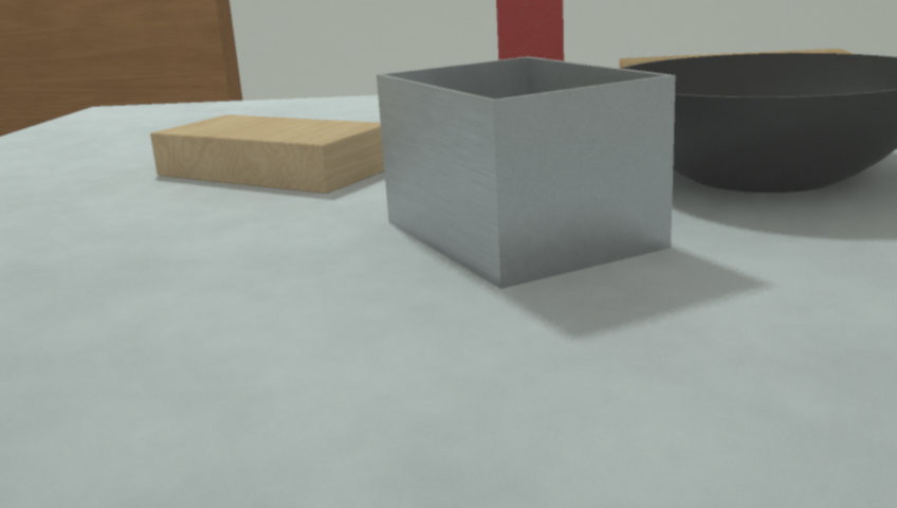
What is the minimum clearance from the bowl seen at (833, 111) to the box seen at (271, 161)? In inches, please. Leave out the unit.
5.9
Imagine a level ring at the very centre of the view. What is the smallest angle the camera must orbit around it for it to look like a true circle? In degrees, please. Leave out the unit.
71
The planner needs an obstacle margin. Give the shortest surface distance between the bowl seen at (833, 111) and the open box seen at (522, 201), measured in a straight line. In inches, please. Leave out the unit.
1.5
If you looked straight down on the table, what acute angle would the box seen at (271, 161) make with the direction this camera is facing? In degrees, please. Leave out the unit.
58
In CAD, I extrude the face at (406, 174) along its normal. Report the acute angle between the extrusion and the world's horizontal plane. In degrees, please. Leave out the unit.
0
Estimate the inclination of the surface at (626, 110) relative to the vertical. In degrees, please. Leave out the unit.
0
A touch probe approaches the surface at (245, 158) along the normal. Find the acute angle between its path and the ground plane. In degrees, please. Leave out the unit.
0
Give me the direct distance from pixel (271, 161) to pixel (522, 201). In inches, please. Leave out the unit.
9.9
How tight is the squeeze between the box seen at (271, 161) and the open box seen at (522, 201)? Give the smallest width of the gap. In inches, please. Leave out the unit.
3.3
